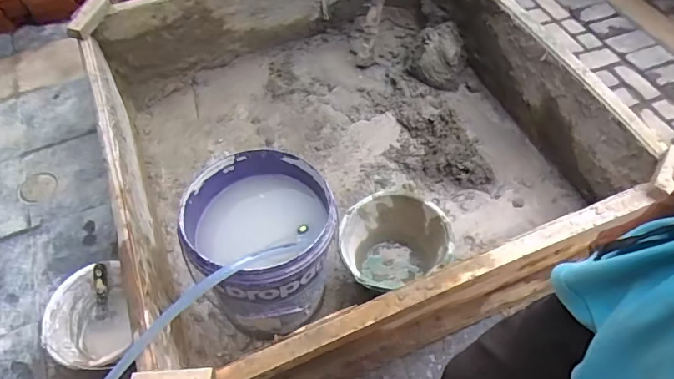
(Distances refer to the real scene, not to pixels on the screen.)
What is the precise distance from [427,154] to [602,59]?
917 millimetres

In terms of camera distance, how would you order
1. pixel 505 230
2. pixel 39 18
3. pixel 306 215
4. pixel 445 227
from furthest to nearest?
pixel 39 18 > pixel 505 230 > pixel 445 227 > pixel 306 215

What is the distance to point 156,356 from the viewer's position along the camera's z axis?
85.3 cm

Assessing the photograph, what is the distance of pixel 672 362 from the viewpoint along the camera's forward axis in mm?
358

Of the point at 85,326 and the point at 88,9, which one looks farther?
the point at 88,9

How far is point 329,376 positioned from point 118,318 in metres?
0.548

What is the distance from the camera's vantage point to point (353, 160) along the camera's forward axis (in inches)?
57.23

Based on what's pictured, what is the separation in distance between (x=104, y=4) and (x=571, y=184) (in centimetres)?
143.0

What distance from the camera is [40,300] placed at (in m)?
1.243

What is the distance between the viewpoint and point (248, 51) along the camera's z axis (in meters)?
1.675

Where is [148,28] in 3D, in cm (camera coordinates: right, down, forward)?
(-58.1, -49.3, 144.3)

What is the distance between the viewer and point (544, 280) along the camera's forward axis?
117.8 centimetres

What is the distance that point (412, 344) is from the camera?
111.1 cm

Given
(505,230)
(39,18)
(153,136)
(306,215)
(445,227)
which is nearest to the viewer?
(306,215)

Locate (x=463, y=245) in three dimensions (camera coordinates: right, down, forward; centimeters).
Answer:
(34.8, 15.5, 129.1)

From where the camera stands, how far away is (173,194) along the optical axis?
4.557 feet

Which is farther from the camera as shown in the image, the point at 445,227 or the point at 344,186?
the point at 344,186

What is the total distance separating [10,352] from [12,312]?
108 mm

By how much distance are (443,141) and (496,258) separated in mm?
562

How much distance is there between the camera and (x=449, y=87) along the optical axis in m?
1.572

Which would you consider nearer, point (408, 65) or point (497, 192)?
point (497, 192)

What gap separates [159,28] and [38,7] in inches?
25.51

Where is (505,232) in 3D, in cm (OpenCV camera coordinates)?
(46.8, 11.9, 130.2)
